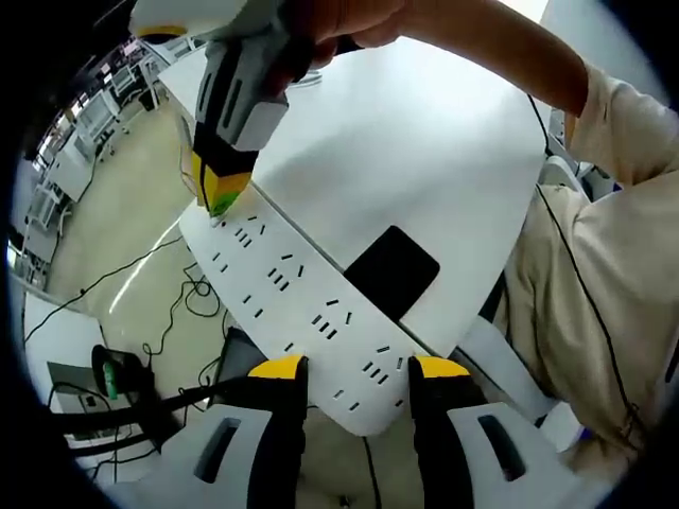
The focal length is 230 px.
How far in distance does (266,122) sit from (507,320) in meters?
0.389

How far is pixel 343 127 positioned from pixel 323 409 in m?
0.250

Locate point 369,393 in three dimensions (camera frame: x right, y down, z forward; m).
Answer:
(0.010, 0.085, 0.118)

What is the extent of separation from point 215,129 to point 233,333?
35.08 inches

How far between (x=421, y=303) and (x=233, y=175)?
0.151 meters

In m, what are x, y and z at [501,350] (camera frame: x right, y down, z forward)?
(0.198, 0.128, 0.232)

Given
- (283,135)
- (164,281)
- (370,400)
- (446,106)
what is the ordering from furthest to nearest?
1. (164,281)
2. (446,106)
3. (283,135)
4. (370,400)

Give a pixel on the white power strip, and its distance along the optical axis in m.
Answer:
(297, 308), 0.133 m

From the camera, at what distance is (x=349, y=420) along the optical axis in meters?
0.112

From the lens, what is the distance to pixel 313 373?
121 mm

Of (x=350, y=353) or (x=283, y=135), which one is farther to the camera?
(x=283, y=135)

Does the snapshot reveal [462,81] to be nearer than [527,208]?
No

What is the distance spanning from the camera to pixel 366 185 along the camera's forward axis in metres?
0.182

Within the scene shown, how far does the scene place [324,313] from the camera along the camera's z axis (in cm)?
13.3

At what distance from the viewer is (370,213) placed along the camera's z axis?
0.173 m

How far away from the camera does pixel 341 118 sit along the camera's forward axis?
0.215 metres

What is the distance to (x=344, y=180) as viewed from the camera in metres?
0.182

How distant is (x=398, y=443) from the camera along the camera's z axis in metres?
0.122

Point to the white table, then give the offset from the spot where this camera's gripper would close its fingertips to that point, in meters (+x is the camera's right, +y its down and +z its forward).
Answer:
[424, 148], offset (0.076, -0.161, 0.080)
